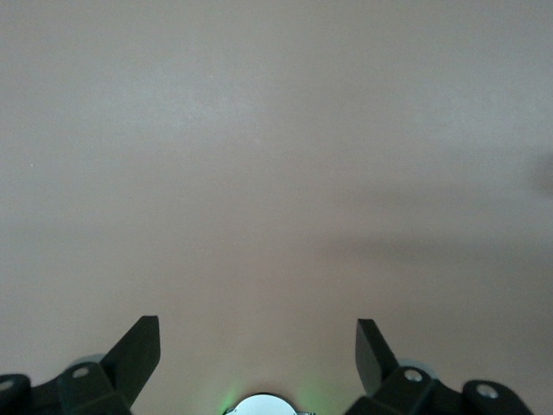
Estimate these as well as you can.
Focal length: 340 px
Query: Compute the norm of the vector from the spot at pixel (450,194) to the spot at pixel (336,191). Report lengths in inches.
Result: 8.2in
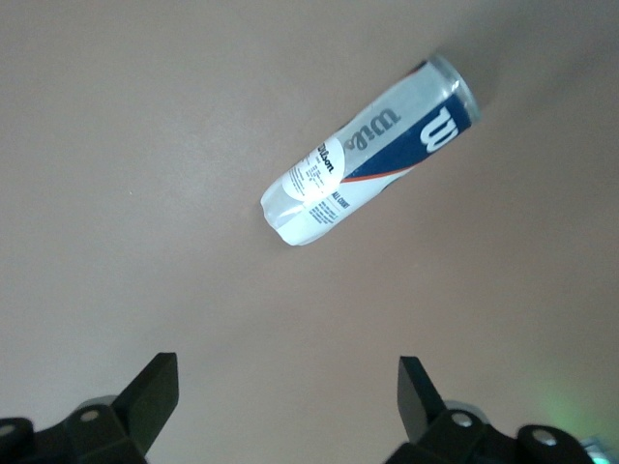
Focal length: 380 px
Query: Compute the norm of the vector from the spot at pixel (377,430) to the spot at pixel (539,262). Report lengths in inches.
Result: 13.1in
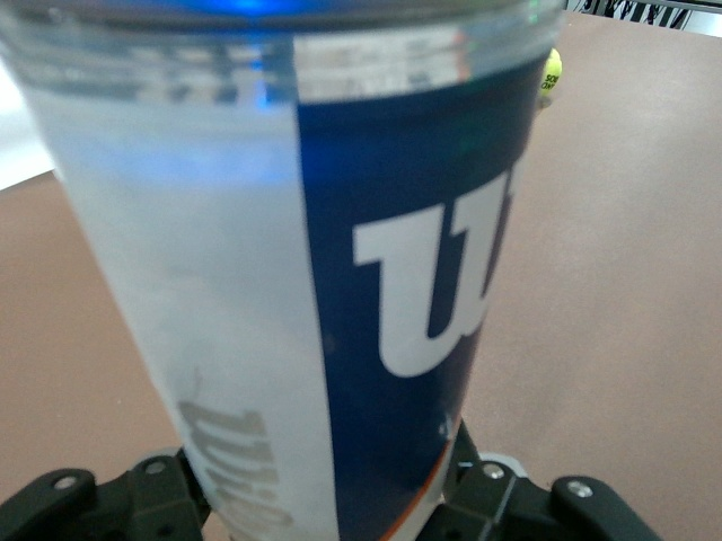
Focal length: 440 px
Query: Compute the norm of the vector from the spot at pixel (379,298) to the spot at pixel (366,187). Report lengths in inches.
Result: 0.8in
